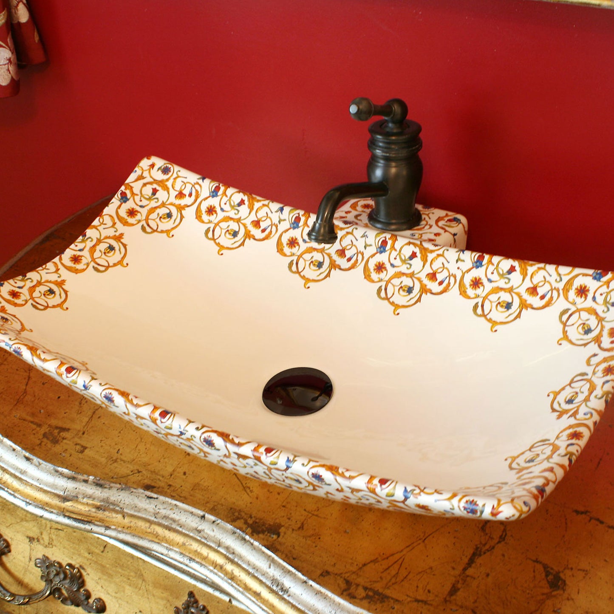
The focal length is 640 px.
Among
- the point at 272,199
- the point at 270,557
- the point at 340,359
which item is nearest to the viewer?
the point at 270,557

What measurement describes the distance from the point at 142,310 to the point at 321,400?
0.86ft

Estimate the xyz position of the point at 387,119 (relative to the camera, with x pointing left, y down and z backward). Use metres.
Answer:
(-0.09, -0.21, -0.70)

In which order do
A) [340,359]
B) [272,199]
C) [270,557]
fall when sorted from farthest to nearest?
[272,199] > [340,359] > [270,557]

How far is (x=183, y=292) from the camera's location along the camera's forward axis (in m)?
0.81

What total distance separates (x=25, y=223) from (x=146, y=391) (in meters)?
0.85

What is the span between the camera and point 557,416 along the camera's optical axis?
21.9 inches

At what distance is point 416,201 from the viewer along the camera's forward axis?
35.3 inches

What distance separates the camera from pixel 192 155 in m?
1.09

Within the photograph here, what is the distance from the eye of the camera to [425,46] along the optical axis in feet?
2.52

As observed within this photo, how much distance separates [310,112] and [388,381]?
17.0 inches

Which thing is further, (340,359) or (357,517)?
(340,359)

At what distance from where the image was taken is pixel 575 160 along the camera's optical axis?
2.39 ft

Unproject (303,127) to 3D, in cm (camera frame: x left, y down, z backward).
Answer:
(1, -26, -94)

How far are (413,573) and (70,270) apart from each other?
544 millimetres

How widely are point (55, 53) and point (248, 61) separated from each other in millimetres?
440

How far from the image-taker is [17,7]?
108 cm

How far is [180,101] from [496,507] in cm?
85

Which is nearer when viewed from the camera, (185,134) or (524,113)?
(524,113)

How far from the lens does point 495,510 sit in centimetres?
43

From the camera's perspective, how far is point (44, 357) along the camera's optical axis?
61 cm

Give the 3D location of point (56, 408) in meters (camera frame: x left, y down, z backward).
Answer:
(0.29, 0.12, -0.73)

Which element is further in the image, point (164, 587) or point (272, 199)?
point (272, 199)
